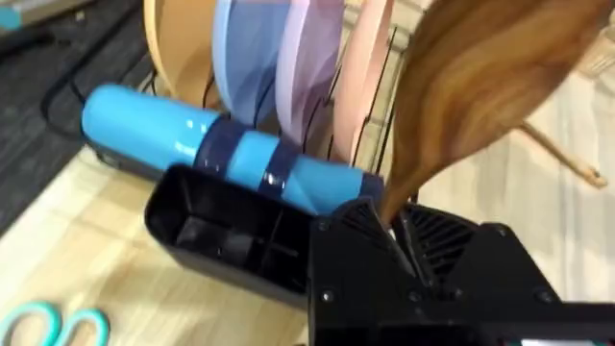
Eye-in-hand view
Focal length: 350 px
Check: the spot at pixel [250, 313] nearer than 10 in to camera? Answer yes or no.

no

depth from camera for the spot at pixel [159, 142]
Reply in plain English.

The distance between the lens and the spot at pixel [159, 142] is 11.2 in.

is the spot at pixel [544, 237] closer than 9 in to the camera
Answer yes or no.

no

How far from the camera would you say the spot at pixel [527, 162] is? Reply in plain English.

Measured from the camera, the spot at pixel [527, 162] is 18.9 in away.

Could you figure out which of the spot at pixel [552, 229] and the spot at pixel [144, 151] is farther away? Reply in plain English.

Of the spot at pixel [552, 229] and the spot at pixel [144, 151], the camera is farther from the spot at pixel [552, 229].

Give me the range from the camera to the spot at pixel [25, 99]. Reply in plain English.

In camera coordinates, the spot at pixel [25, 99] has a depth of 49.7 in.

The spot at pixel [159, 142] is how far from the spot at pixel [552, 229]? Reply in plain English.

The distance separating the spot at pixel [552, 229] and the spot at pixel [159, 142] is roughly 18.3 in.

